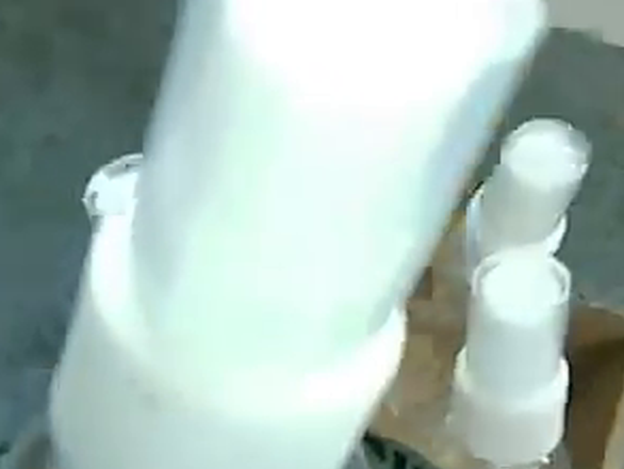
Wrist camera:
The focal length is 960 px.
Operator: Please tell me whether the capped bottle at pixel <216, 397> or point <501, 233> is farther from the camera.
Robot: Point <501, 233>.
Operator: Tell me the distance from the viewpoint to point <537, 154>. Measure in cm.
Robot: Roughly 20.4 cm.
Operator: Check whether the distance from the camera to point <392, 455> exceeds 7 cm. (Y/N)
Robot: Y.
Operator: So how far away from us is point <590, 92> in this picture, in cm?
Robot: Roughly 40.1 cm.
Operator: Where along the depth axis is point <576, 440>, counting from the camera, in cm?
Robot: Roughly 30.1 cm.
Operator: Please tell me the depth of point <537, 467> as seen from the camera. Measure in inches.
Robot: Roughly 8.3 in.
